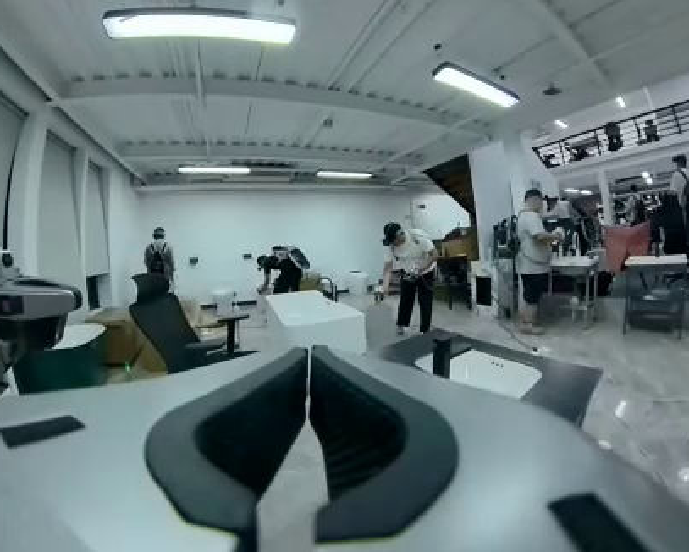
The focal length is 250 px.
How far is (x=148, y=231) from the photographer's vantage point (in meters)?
4.18

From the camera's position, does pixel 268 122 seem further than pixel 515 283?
No

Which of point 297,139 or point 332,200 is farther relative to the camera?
point 332,200

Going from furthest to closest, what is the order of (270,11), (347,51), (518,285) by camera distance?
(518,285), (347,51), (270,11)

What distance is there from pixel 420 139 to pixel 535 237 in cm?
248.4

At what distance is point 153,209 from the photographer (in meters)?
4.16

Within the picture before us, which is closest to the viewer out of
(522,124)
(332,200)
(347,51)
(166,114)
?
(347,51)

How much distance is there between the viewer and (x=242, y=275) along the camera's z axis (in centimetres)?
500.9

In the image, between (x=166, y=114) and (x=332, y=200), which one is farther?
(x=332, y=200)

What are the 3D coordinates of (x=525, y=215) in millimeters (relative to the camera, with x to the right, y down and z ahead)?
(2018, -576, 2500)

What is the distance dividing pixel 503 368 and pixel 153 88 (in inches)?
124.21

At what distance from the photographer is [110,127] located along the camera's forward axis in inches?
83.49

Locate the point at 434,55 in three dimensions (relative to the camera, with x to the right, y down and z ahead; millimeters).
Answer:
(891, -1955, 1747)

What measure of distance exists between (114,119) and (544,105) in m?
5.50

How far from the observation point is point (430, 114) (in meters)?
2.85

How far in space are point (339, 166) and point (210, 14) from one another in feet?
12.69

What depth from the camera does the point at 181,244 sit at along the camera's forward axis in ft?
14.70

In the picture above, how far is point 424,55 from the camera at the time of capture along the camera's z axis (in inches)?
68.96

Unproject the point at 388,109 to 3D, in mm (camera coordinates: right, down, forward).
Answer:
(562, -1922, 2580)

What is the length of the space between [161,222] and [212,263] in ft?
4.39

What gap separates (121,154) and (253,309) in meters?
3.65

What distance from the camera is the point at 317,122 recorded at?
2.99m

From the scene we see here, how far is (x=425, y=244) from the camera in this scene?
2.78m
